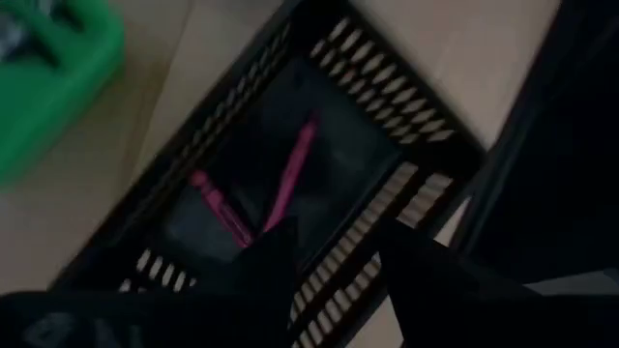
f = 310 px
### 9.2 centimetres forward along the gripper axis — would that still leave it short of the green tray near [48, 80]? Return a boolean.
False

### Operator question: is the green tray to the gripper's left in this view? Return a boolean.
True

### wrist view, how much up or down to line the jaws with the green tray in cm? Roughly is fine. Leave out the unit. Use signs: + is down.
-5

